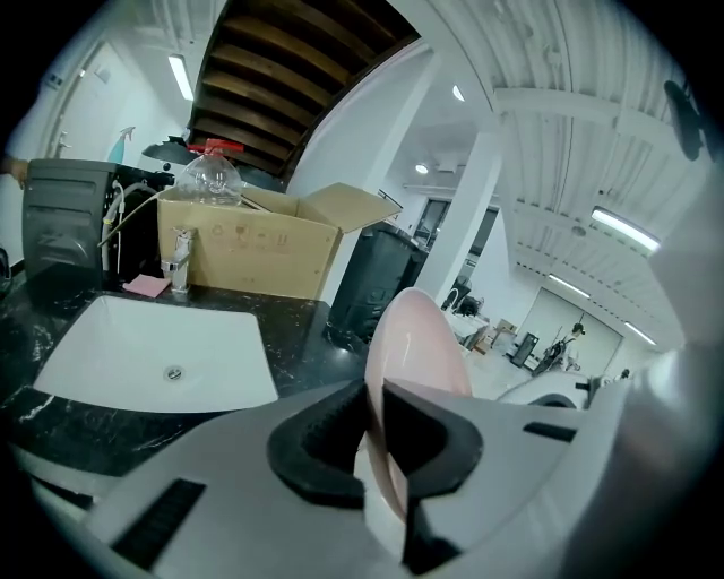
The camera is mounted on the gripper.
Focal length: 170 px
Along the optical axis, the spot at (258, 186) is offset behind the plate at (415, 338) by 859 mm.
Relative to the camera, the spot at (439, 152) is deeper than the spot at (215, 221) by 4014 mm.
The range from the camera to the spot at (300, 317) is 507 mm.
In terms of distance to the camera, between the spot at (505, 338) and the spot at (488, 364) the larger belongs to the spot at (505, 338).
The spot at (476, 152) has a depth from the camera of 1089 mm.
Straight-line distance, the spot at (476, 152) to the plate at (415, 338): 1847 mm.
